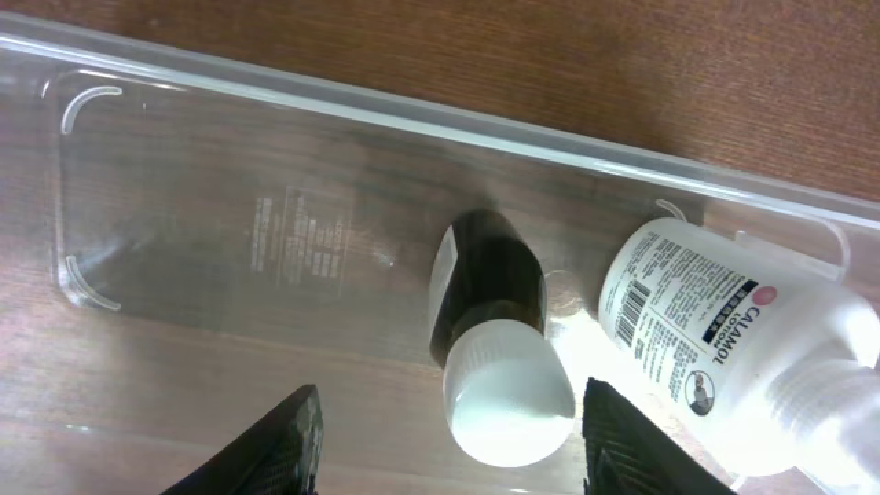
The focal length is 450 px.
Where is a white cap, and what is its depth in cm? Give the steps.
Position in the image: (509, 396)
Opposite edges: (509, 321), (509, 466)
Size in the image = 466 - 321 = 145 px
True size ≈ 3.5 cm
Depth = focal length × true size / size in the image = 450 × 3.5 / 145 = 10.9 cm
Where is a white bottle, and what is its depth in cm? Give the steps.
Position in the image: (747, 336)
Opposite edges: (713, 455), (790, 269)
Size in the image = √((790 - 713)² + (455 - 269)²) = 201 px
True size ≈ 6.1 cm
Depth = focal length × true size / size in the image = 450 × 6.1 / 201 = 13.7 cm
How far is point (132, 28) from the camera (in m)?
0.179
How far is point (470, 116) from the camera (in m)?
0.193
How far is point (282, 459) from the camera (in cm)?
7.2
